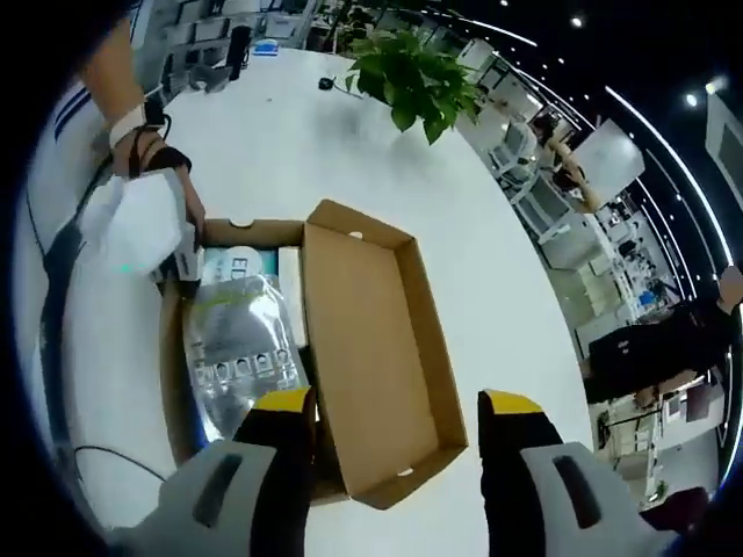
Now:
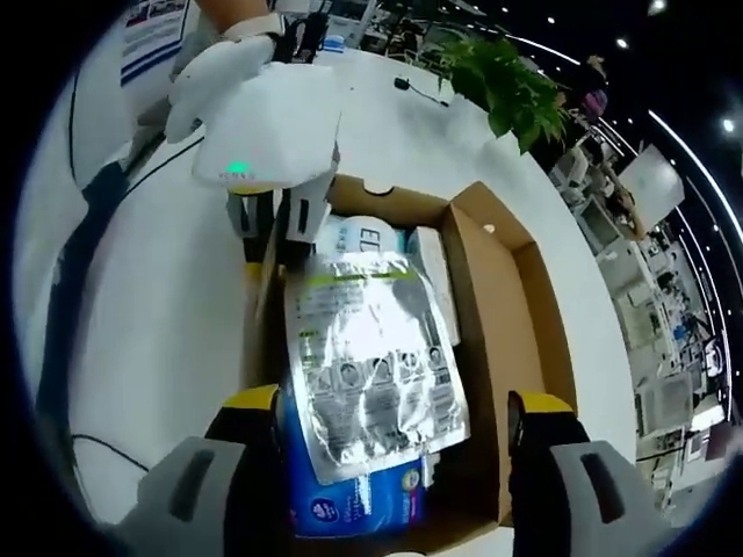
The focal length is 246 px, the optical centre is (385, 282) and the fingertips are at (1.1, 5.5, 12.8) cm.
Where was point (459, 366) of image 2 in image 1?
[304, 363]
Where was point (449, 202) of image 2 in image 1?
[304, 222]
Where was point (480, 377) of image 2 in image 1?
[316, 373]
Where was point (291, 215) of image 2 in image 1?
[178, 264]
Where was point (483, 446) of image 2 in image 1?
[325, 429]
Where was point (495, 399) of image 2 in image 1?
[324, 391]
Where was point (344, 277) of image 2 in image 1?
[215, 302]
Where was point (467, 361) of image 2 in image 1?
[310, 359]
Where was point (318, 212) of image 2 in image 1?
[193, 260]
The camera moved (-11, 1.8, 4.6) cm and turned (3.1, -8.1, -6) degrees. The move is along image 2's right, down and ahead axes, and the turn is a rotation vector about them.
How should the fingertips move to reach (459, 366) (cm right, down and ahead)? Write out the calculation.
Match in image 1: (304, 363)
Lens distortion: too large to triangulate
Estimated depth ≈ 17.9 cm
Right of the camera ≈ 5.7 cm
Down from the camera ≈ 6.6 cm
Offset = (right, down, depth) - fingertips = (5.7, 6.6, 17.9) - (1.1, 5.5, 12.8) = (4.6, 1.1, 5.1) cm
Between the fingers? no
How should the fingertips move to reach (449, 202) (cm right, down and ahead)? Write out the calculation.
Match in image 1: (304, 222)
Lens distortion: too large to triangulate
Estimated depth ≈ 22.9 cm
Right of the camera ≈ 6.3 cm
Down from the camera ≈ -7.9 cm
Offset = (right, down, depth) - fingertips = (6.3, -7.9, 22.9) - (1.1, 5.5, 12.8) = (5.2, -13.4, 10.1) cm
Between the fingers? no
